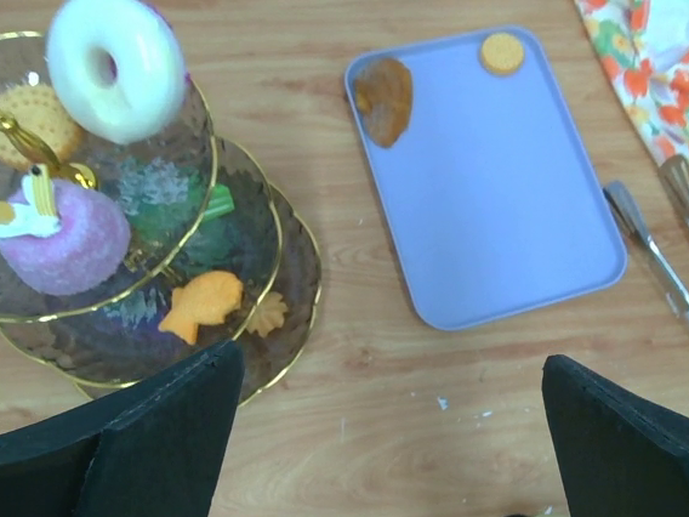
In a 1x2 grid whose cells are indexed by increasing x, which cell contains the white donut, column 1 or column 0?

column 0

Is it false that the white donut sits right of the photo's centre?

yes

